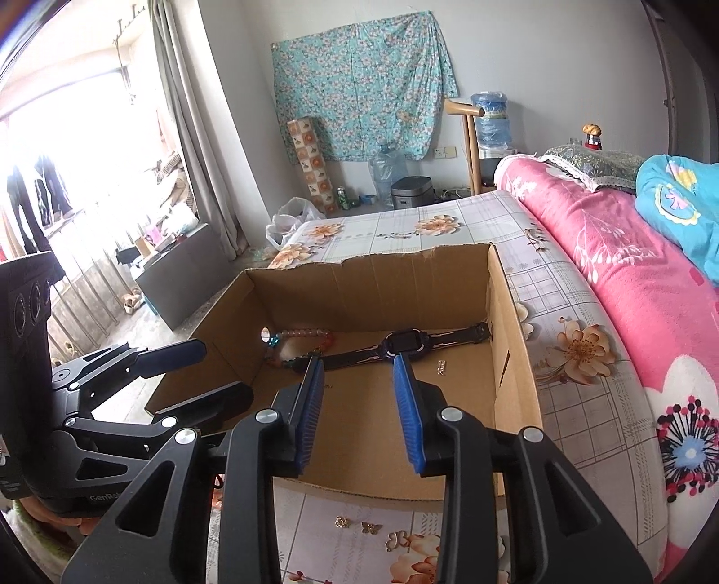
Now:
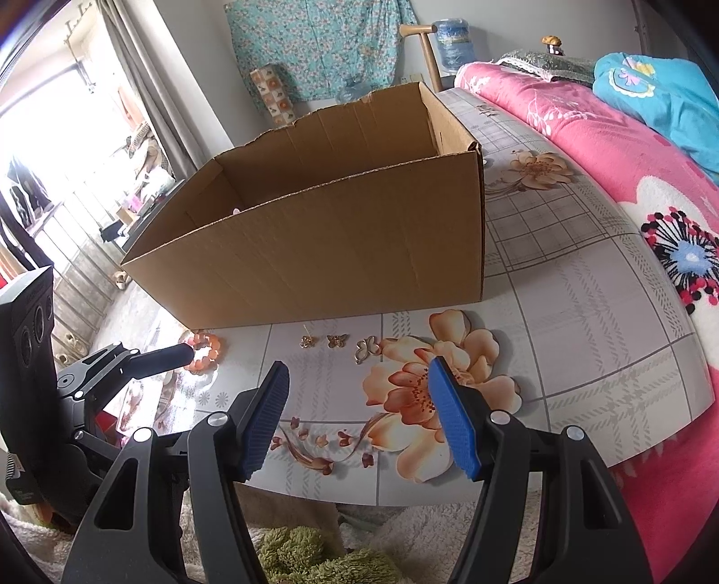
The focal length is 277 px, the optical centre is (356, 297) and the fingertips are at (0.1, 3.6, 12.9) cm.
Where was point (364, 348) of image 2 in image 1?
[394, 539]
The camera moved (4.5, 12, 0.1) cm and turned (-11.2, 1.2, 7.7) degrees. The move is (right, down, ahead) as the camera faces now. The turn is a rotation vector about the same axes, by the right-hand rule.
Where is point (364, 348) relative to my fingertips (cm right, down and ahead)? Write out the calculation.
Same point in image 1: (394, 539)
Lens distortion: too large to triangulate
Estimated depth ≈ 19.2 cm
Right of the camera = (x − centre x) × depth / focal length = (364 − 356) × 19.2 / 277 = 0.6 cm
Down from the camera = (y − centre y) × depth / focal length = (348 − 297) × 19.2 / 277 = 3.5 cm
From the fingertips = (right, down, depth) − fingertips = (0.6, 3.5, 19.2) − (0.1, 3.6, 12.9) = (0.5, -0.1, 6.3) cm
If I closed now, would that point be between the fingertips? no
